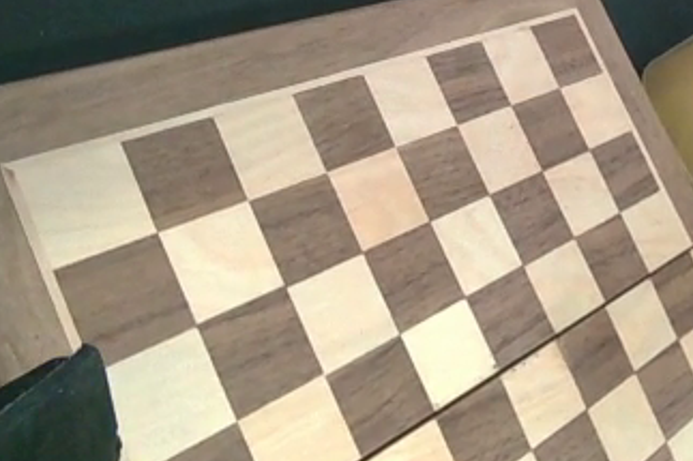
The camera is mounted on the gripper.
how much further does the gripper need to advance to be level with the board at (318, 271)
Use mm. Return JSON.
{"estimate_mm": 152}
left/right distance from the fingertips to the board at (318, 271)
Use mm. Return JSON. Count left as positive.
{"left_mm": 47}
